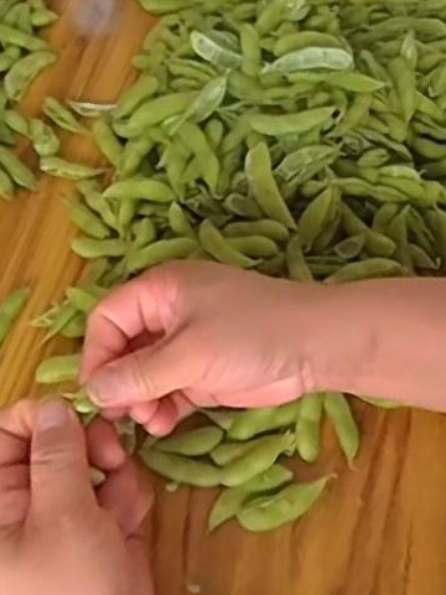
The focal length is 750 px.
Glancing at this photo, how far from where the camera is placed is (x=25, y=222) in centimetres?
50.0

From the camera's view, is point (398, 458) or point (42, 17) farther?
point (42, 17)

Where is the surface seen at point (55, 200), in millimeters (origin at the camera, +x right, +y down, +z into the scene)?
(-108, -66, 505)

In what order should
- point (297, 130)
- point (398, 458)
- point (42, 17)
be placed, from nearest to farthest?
point (398, 458) → point (297, 130) → point (42, 17)

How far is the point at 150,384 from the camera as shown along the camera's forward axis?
34.7 centimetres

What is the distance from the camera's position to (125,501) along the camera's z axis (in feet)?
1.160

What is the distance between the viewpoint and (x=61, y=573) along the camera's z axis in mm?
313

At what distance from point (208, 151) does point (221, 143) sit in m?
0.016

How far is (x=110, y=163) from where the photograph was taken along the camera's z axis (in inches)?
20.47

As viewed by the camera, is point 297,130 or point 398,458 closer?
point 398,458

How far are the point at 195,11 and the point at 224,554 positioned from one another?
387 mm

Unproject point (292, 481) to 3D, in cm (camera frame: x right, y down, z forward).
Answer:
(3.8, 9.3, 39.6)

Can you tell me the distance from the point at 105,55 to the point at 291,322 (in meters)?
0.333

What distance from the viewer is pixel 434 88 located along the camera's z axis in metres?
0.481

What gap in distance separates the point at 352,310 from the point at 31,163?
0.900 ft

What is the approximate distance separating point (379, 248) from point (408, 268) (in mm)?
21

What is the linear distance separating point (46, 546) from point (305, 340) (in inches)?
5.20

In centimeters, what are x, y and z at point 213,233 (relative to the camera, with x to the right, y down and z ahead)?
(-0.4, -3.9, 43.8)

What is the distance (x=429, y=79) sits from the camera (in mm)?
488

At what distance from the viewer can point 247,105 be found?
47.0 cm

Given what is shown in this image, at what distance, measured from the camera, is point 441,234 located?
441 mm

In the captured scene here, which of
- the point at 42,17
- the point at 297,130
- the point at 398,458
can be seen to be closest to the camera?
the point at 398,458
